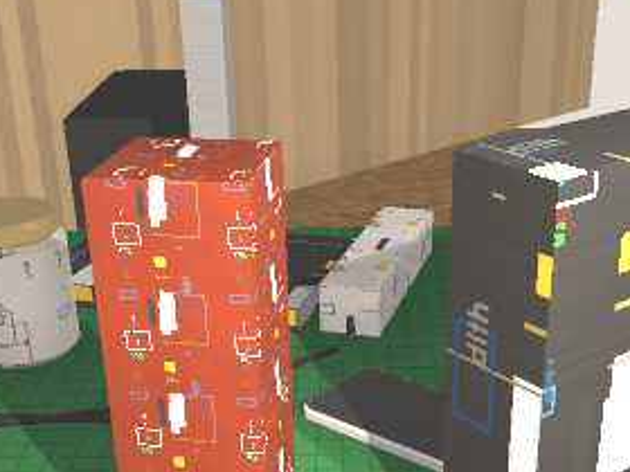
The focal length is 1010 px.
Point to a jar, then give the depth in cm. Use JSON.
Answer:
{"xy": [14, 282], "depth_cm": 68.6}

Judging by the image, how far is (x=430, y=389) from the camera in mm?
650

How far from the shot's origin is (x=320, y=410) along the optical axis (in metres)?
0.629

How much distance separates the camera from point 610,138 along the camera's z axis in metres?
0.441

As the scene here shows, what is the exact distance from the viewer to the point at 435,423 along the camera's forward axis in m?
0.609

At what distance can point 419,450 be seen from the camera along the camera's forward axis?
0.581 metres

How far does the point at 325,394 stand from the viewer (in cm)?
64.8

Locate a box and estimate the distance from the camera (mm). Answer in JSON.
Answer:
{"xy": [196, 347], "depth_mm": 454}

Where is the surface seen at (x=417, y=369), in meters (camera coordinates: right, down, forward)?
(0.071, 0.093, 0.695)

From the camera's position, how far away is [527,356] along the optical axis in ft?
1.377

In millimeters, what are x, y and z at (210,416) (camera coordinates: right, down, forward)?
(-49, 84, 466)

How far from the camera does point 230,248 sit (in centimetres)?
43.5
